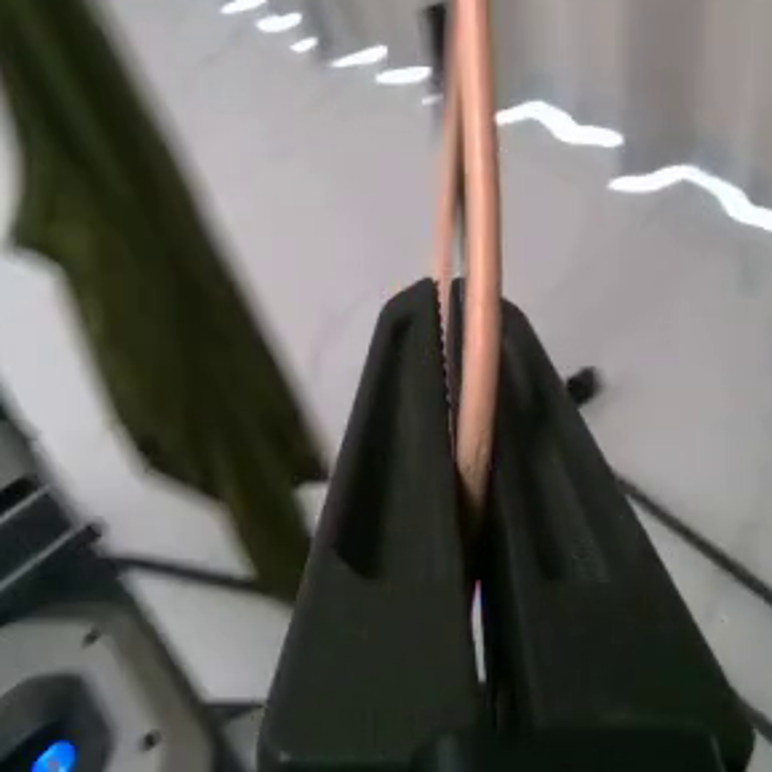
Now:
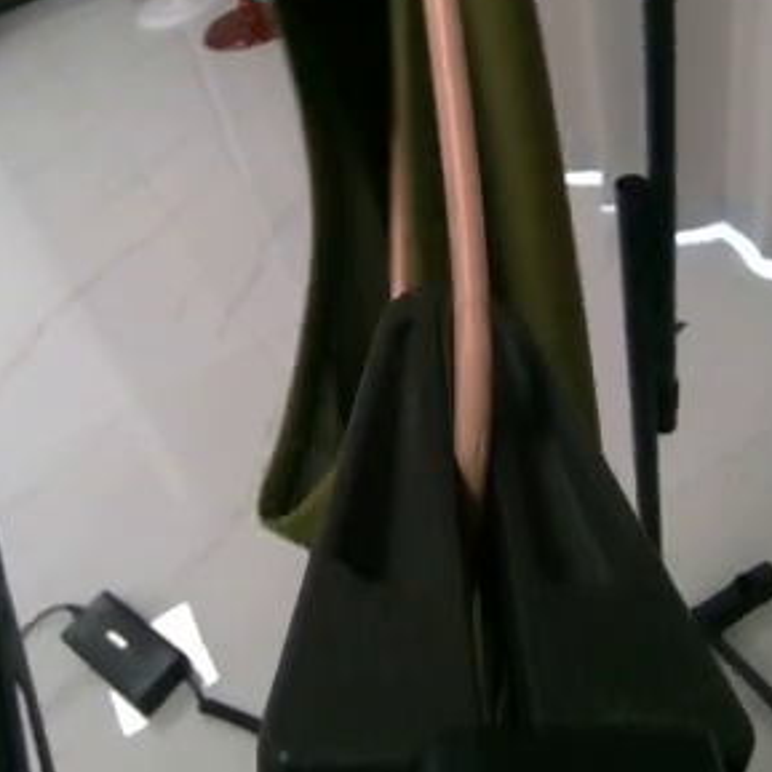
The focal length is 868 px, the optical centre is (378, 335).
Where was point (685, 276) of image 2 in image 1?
[505, 149]
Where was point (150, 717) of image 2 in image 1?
hidden
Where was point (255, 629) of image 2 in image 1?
[152, 493]
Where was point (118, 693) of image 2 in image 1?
hidden
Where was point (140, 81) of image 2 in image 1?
out of view
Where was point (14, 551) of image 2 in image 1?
out of view
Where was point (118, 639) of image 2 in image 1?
hidden
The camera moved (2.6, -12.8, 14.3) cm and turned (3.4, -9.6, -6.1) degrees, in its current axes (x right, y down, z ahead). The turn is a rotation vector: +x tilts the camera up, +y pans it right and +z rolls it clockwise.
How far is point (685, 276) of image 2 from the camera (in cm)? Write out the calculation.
Match in image 1: (505, 149)
Lens distortion: small
With the camera's turn undone = (505, 149) rotated by (-3.4, 9.6, 6.1) degrees = (674, 219)
Shift in y = 219 − 276 = -57 px
Pixels from centre = 219 − 335 = -116 px
Depth = (focal length × move down − pixels from centre × move ahead) ÷ shift = (868 × (-12.8) − (-116) × 14.3) ÷ (-57) = (-11110.4 − (-1658.8)) ÷ (-57) = -9451.6 ÷ (-57) = 165.8 cm
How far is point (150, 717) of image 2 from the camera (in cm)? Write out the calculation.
Match in image 1: hidden, so can't triangulate
Depth by eye ≈ 124.1 cm
